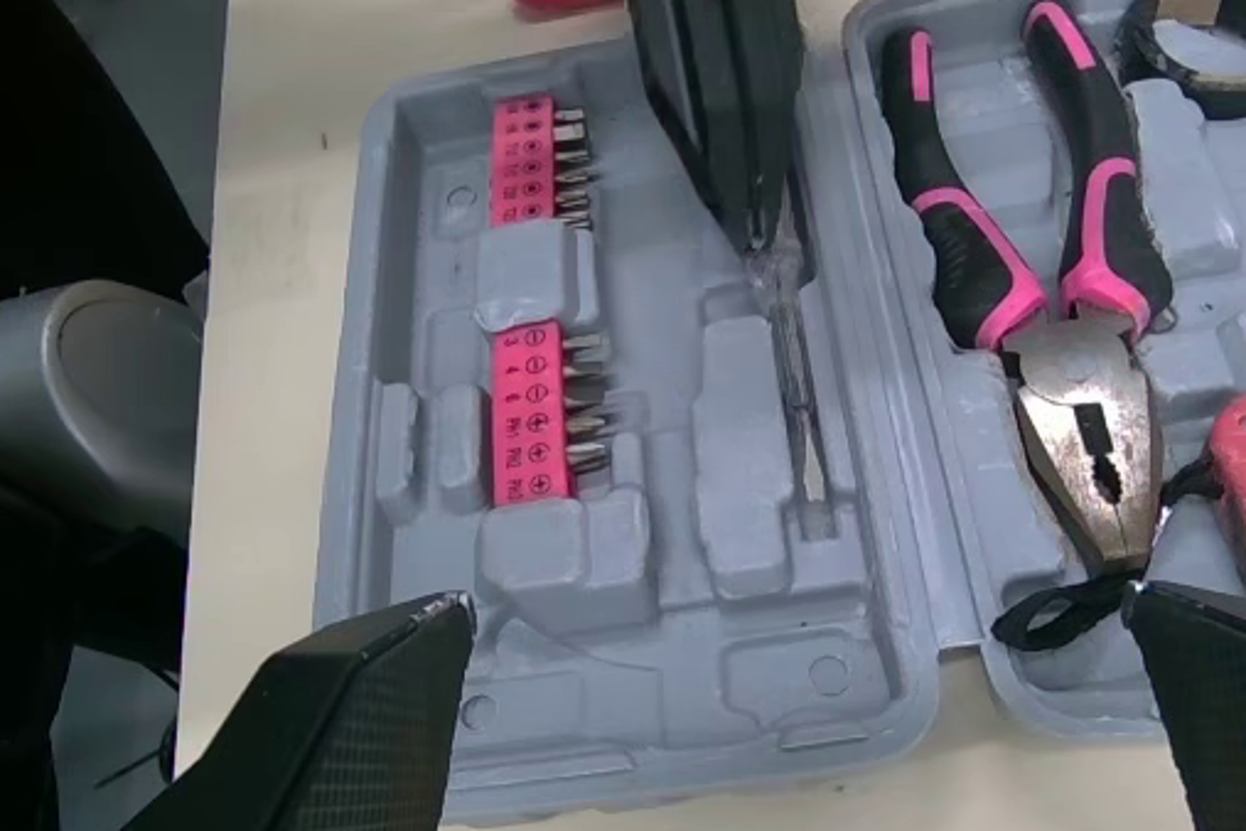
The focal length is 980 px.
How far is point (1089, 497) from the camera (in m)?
0.186
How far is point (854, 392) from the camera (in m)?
0.199
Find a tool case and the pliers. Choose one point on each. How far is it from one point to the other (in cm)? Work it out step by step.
Tool case: pixel (679, 647), depth ≈ 19.3 cm
Pliers: pixel (1082, 389), depth ≈ 19.6 cm
Difference in the image plane ≈ 9.6 cm
Depth difference = 19.6 - 19.3 = 0.3 cm
Straight-line distance = sqrt(difference in the image plane^2 + depth difference^2) = sqrt(9.6^2 + 0.3^2) = 9.6 cm
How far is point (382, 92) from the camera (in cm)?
28.5
